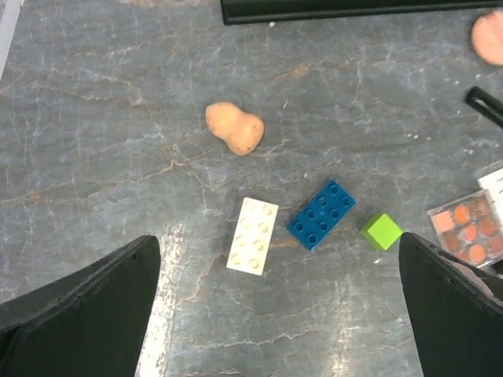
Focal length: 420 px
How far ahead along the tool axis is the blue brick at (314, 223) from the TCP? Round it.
Roughly 14 centimetres
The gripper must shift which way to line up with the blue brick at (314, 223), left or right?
Right
